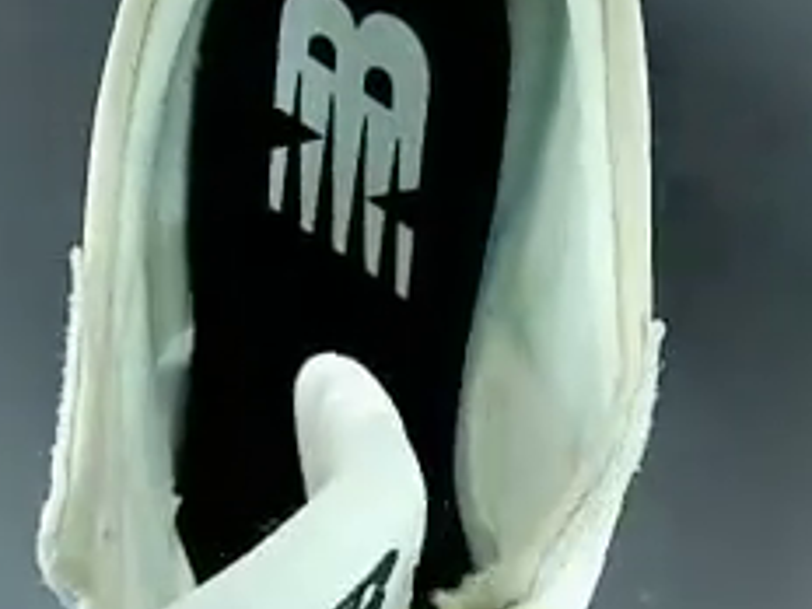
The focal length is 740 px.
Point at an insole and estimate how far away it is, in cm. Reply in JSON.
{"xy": [351, 82], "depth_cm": 12.7}
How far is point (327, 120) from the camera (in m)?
0.13
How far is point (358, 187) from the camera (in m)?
0.14
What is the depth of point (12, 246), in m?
0.17
